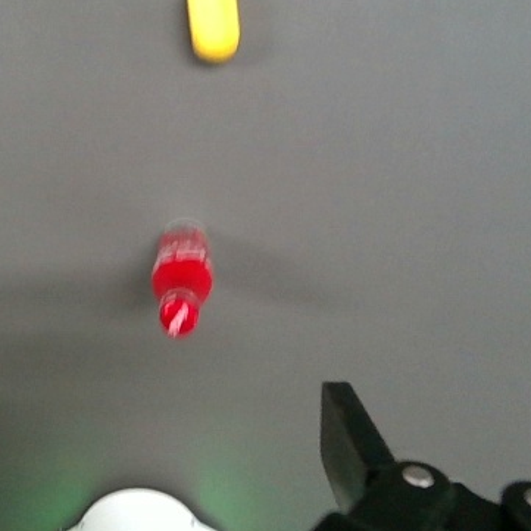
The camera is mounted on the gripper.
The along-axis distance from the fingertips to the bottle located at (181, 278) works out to 0.296 m.
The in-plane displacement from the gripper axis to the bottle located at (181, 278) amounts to 0.007 m to the right and 0.048 m down.
